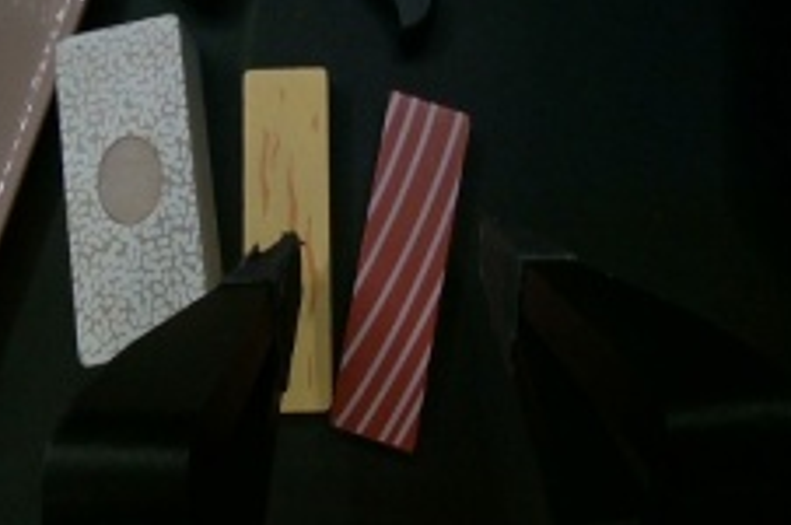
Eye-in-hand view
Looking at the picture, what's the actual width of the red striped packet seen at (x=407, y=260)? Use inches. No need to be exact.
Roughly 1in.
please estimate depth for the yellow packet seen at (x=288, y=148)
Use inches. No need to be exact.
Roughly 7in.
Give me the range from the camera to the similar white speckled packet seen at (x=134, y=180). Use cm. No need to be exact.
Roughly 16cm.
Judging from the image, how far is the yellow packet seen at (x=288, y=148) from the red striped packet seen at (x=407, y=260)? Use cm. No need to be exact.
Roughly 5cm.
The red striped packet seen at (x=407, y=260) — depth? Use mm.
Roughly 170mm.
